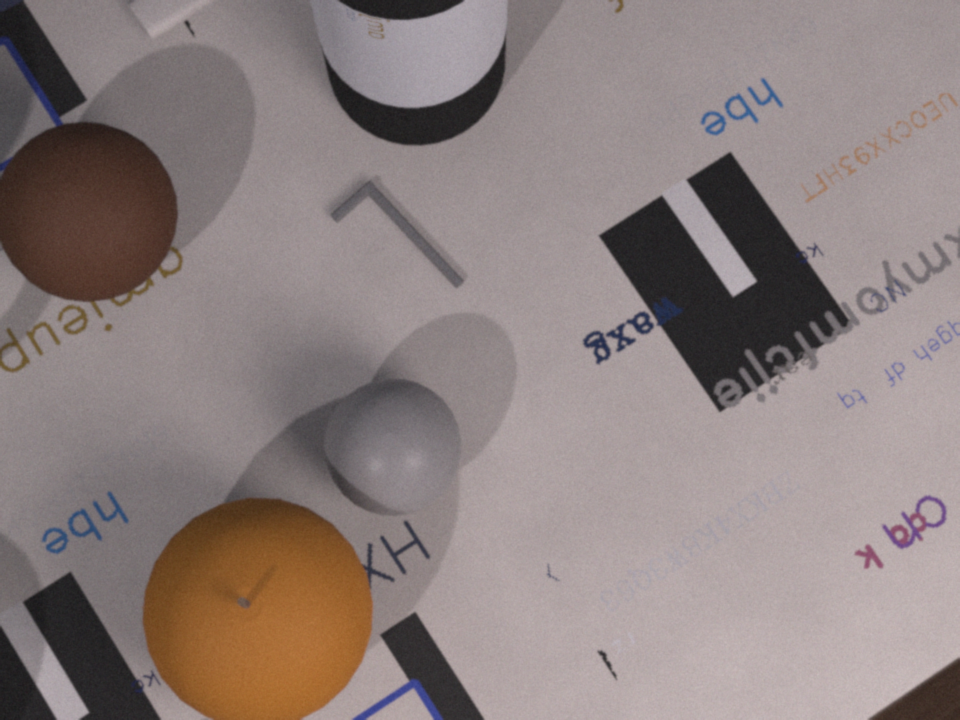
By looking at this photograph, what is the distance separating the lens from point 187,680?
0.575 meters

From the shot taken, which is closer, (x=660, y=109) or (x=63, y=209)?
(x=63, y=209)

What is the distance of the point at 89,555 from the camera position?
2.081ft

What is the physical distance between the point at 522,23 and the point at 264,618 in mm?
226

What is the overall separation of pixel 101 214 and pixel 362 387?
0.312 feet

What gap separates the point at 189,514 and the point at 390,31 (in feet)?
0.579

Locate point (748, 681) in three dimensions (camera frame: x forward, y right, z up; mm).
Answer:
(626, 85, -101)

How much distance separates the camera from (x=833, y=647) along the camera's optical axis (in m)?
0.628

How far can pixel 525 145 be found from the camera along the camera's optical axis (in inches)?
26.00

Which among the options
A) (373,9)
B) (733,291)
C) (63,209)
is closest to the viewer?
(373,9)

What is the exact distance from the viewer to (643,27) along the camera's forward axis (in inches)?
26.31

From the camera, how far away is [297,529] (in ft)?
1.910

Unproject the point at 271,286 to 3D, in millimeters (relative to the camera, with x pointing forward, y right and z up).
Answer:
(651, -68, 24)

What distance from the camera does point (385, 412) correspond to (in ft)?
1.971

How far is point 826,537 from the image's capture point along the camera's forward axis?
0.635 metres

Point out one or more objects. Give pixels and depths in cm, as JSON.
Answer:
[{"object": "ball", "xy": [86, 211], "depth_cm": 59.9}]

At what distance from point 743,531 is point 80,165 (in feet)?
0.778

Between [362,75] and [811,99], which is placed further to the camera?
[811,99]
